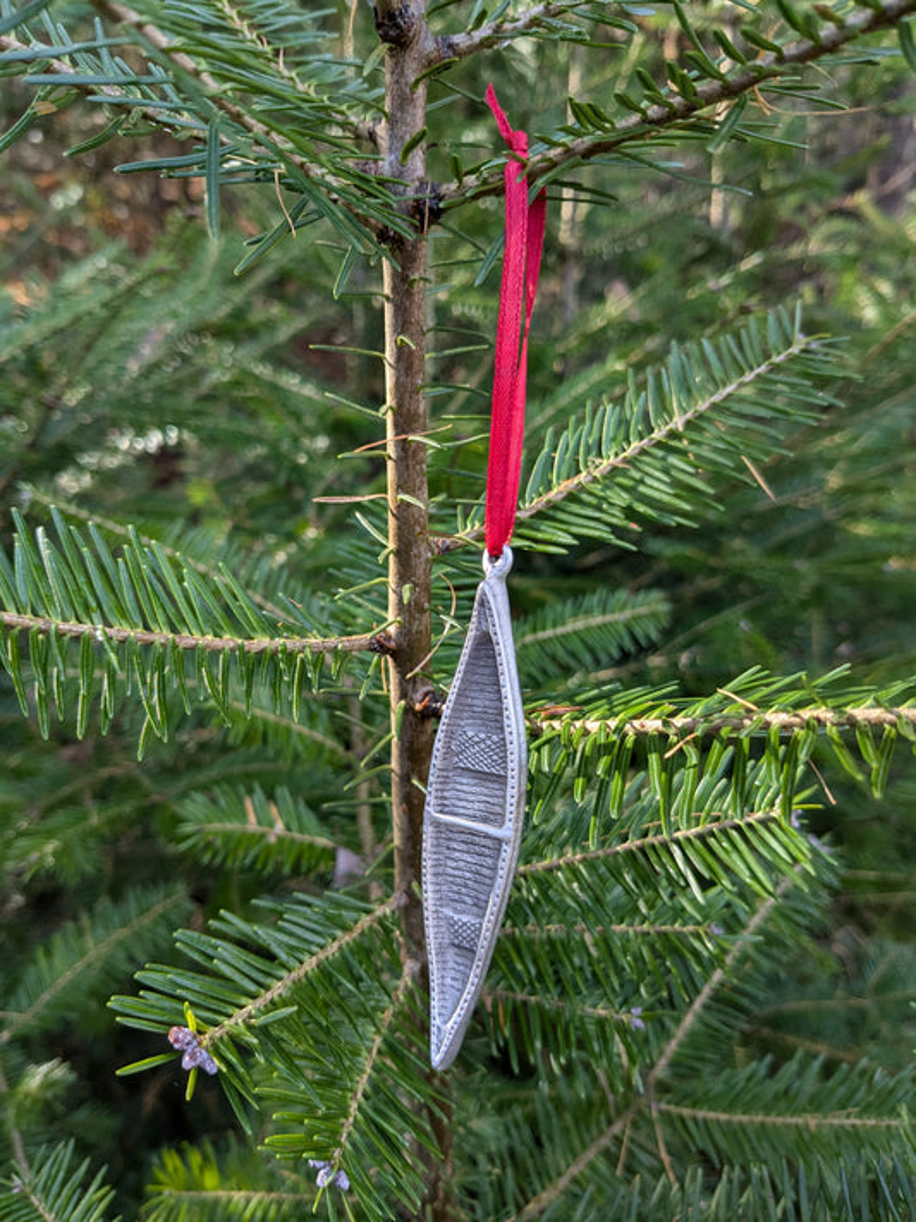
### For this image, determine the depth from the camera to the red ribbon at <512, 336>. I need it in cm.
21.5 centimeters

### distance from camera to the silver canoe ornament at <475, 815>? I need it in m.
0.223 meters

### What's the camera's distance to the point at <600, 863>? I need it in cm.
24.9 centimeters

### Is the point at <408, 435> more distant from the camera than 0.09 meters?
yes

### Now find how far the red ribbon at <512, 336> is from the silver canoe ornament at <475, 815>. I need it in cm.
9.5 centimeters

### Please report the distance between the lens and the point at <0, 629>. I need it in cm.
20.4 centimeters

